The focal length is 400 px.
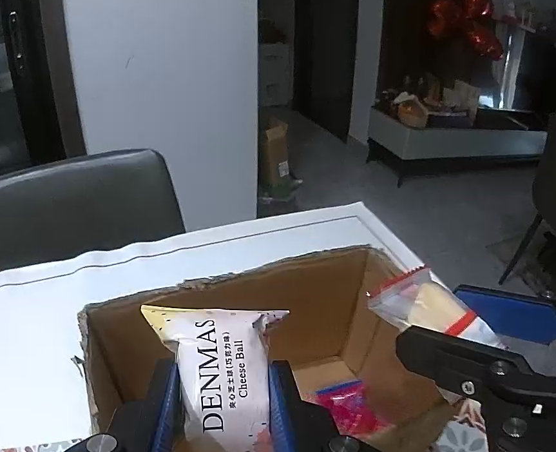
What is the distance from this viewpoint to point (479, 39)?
2.047 metres

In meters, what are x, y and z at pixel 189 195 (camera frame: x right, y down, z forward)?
(-0.318, -0.115, 1.415)

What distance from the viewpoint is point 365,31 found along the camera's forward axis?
2.340m

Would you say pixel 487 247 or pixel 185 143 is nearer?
pixel 185 143

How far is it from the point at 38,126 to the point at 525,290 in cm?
211.2

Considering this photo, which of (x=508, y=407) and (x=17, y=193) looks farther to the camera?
(x=17, y=193)

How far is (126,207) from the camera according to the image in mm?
570

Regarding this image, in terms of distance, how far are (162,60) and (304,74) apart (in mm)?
2387

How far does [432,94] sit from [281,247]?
2.269m

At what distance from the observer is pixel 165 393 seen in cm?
9.7

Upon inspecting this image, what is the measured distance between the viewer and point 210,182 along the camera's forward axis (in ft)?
4.668

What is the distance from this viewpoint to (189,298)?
0.878ft

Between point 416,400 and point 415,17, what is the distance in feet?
8.160

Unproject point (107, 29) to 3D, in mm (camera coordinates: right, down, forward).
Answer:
(-476, -596, 991)

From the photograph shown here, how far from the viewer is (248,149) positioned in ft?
4.641

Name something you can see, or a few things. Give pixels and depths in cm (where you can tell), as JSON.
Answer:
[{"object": "pink wrapper", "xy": [339, 401]}, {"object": "clear red-striped packet", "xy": [417, 307]}, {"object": "open cardboard box", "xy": [124, 356], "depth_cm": 27.2}]

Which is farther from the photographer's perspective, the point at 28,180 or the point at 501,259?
the point at 501,259

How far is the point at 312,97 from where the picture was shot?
325.8cm
